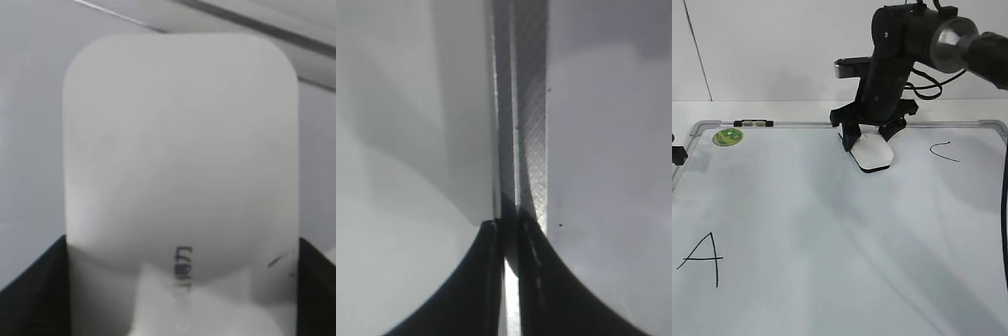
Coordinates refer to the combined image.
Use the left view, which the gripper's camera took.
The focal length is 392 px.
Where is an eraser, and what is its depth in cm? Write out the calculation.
Position in the image: (180, 160)
Opposite edges: (65, 209), (298, 209)
Size in the image = 298 - 65 = 233 px
Real size ≈ 6.0 cm
Depth = focal length * real size / size in the image = 392 * 6.0 / 233 = 10.1 cm
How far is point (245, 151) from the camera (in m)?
0.100
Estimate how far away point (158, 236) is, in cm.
10.1
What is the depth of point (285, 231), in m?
0.101
